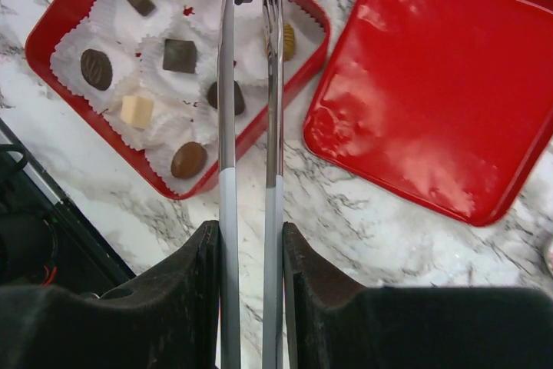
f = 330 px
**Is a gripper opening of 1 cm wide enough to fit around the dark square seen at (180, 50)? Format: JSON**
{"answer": false}

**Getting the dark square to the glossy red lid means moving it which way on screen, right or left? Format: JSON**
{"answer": "right"}

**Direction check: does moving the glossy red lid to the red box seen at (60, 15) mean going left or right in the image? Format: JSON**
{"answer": "left"}

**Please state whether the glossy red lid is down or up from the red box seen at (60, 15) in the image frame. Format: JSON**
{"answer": "down"}

